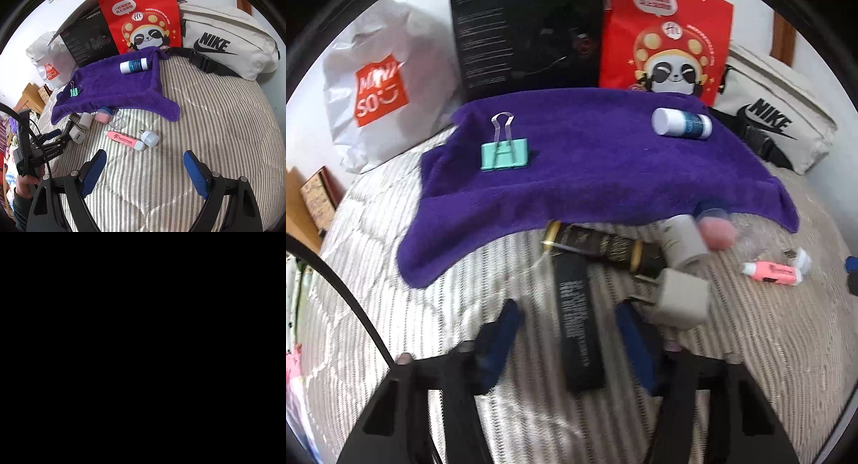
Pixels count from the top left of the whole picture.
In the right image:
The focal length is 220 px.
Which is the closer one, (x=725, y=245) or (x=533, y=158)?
(x=725, y=245)

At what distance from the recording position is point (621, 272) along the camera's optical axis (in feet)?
0.446

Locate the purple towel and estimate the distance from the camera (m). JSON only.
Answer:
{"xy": [608, 168], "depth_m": 0.185}

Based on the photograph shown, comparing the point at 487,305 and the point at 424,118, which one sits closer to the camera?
the point at 487,305

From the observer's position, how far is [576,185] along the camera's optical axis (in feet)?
0.418

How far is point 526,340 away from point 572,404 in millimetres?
45

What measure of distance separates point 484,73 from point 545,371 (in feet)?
1.155

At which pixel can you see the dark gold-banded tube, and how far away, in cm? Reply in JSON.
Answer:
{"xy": [605, 248], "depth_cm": 13.4}

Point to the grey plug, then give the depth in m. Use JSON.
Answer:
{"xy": [682, 296], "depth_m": 0.100}

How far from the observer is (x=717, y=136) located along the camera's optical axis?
0.705 ft

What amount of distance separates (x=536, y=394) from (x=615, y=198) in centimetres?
12.5

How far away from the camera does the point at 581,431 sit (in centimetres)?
8.4

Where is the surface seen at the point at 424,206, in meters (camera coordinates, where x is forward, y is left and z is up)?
(0.120, 0.095, 0.027)

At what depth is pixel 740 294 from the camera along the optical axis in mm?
123

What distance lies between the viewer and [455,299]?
12.5 cm

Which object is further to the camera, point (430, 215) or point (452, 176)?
point (452, 176)

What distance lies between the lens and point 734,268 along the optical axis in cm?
13.5

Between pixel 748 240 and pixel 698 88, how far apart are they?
0.985ft

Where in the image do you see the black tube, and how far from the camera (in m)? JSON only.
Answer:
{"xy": [578, 321], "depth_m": 0.111}

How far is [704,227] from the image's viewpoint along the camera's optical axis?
139mm

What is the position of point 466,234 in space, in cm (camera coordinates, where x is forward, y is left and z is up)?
(13.4, 6.7, 0.9)
